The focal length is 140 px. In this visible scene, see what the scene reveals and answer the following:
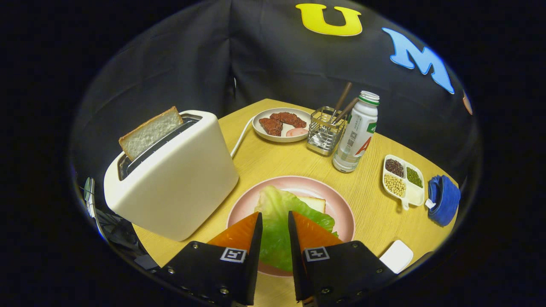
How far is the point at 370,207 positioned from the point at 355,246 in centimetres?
22.0

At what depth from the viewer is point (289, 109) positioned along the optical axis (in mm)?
503

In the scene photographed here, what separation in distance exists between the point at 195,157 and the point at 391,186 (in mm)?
377

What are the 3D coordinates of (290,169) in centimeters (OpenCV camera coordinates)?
(2.9, 2.8, 32.0)

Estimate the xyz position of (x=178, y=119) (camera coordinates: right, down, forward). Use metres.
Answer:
(-0.165, -0.075, 0.180)

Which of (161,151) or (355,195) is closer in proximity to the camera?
(161,151)

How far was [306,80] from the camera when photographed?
551 millimetres

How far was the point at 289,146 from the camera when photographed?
1.259ft

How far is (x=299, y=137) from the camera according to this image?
37.7 centimetres

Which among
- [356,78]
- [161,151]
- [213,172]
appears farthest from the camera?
[356,78]

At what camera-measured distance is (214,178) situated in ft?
0.675

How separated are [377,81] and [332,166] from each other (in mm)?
471

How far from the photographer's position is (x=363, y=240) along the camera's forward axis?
0.561 ft

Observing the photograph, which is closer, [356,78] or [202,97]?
[356,78]

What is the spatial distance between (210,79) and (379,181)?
96.3 cm

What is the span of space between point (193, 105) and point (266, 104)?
0.446 metres

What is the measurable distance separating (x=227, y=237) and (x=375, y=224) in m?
0.261

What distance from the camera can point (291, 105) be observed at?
627 millimetres

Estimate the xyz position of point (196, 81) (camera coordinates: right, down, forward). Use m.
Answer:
(-0.462, -0.509, 0.575)

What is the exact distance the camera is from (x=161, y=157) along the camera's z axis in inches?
4.52

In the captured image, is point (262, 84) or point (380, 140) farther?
point (262, 84)

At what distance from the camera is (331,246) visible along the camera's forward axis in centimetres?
6.6

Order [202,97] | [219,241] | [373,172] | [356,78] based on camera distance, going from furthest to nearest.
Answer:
[202,97], [356,78], [373,172], [219,241]
